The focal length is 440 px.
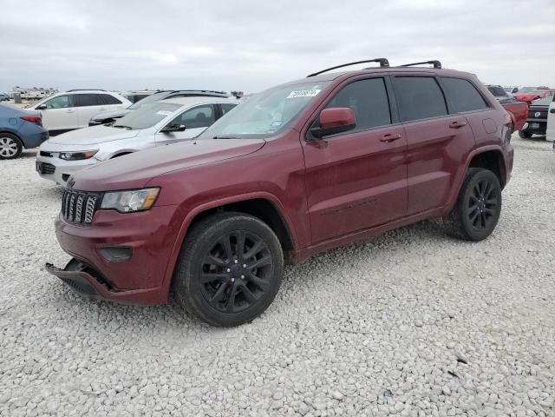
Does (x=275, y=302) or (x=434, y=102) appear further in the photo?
(x=434, y=102)

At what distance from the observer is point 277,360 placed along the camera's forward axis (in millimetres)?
2691

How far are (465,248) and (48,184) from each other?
717 cm

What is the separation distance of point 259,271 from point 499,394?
161 centimetres

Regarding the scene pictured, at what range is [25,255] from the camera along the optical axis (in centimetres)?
442

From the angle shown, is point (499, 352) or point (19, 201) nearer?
point (499, 352)

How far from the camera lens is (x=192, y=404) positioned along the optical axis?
7.68 ft

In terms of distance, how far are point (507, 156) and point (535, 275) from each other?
1.48 metres

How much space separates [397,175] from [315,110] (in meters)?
0.95

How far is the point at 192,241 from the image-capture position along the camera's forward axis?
9.21 feet

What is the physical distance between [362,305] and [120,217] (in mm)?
1867

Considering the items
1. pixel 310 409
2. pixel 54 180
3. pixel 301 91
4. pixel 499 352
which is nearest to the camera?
pixel 310 409

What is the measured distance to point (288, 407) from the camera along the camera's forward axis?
7.54ft

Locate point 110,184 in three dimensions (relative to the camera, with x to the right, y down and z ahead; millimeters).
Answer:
(-1055, -151, 2770)

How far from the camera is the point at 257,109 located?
3969mm

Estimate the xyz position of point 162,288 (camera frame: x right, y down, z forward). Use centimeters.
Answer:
(-73, 51, 279)

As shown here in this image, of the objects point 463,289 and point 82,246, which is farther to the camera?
point 463,289

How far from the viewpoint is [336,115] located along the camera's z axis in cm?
318

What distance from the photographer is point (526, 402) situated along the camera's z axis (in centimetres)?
226

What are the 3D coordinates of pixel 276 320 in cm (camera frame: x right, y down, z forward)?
(-1, 80, 316)

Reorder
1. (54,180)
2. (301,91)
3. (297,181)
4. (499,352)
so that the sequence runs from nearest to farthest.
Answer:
(499,352) → (297,181) → (301,91) → (54,180)

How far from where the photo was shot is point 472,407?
7.34 ft

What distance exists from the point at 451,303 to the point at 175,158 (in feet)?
7.51
